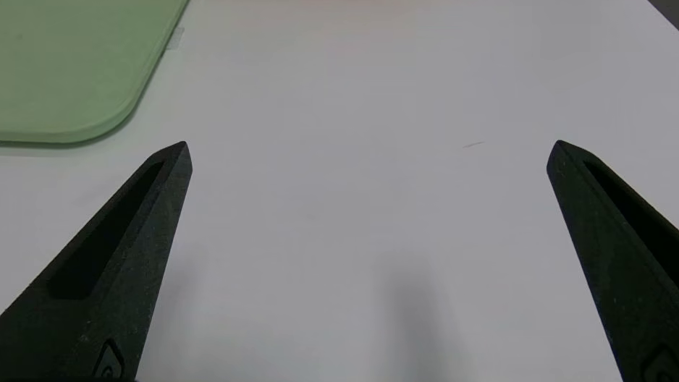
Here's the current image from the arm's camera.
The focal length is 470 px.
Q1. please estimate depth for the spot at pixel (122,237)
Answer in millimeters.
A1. 85 millimeters.

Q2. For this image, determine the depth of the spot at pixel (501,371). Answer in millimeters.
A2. 185 millimeters.

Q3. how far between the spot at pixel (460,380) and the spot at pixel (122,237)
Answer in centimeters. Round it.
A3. 14 centimeters.

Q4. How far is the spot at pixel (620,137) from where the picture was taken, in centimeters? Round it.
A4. 29 centimeters.

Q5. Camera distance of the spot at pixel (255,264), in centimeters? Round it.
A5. 21 centimeters.

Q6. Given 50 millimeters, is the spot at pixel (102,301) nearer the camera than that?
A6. No.

